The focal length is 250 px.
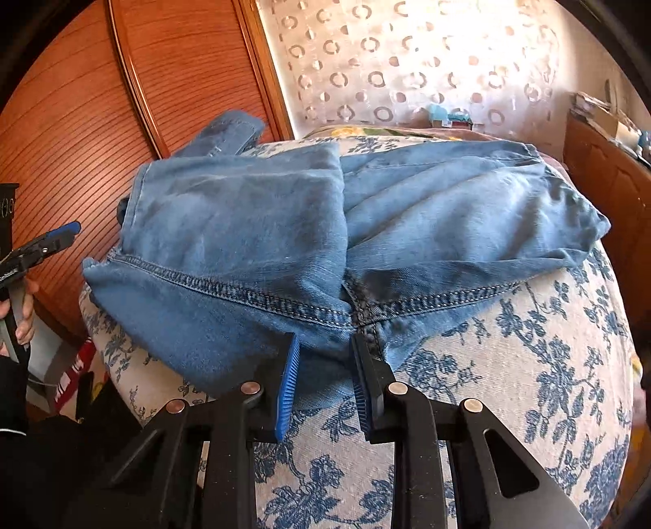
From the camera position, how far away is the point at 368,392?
0.079 metres

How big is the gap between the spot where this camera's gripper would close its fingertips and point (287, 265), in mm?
54

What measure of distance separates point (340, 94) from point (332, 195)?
2.004 meters

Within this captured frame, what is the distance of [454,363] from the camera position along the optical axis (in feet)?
0.424

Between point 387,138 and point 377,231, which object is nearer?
point 377,231

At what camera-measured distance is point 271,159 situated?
275 millimetres

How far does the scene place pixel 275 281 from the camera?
5.70 inches

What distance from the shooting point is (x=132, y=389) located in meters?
0.146

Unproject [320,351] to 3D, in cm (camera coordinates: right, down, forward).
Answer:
(-0.2, 3.9, 13.1)

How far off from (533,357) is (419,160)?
0.811 ft

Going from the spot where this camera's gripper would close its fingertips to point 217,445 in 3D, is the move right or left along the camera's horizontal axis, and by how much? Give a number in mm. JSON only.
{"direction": "left", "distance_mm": 29}

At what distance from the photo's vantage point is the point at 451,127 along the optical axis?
130.3 cm

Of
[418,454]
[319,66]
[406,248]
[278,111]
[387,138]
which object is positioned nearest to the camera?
[418,454]

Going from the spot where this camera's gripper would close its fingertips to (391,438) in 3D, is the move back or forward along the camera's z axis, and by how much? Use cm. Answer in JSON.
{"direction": "back", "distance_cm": 6.2}

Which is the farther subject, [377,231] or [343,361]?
[377,231]

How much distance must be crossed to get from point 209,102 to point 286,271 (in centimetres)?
106.0

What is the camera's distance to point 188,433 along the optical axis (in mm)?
60

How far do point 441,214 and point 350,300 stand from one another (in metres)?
0.104

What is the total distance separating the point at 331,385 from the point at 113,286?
22.0 cm

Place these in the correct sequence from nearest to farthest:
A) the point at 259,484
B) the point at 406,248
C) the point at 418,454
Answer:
the point at 418,454 < the point at 259,484 < the point at 406,248

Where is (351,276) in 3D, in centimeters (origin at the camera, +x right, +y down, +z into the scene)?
(1.7, -0.1, 15.4)

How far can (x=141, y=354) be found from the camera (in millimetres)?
170

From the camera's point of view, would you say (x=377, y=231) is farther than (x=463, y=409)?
Yes

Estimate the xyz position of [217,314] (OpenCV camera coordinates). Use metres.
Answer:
(-0.066, 0.023, 0.149)

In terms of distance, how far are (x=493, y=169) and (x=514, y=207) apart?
80 mm

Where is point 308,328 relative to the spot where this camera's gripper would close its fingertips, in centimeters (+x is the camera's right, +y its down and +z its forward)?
(-0.9, -1.0, 0.3)

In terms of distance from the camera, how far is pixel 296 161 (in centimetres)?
25.8
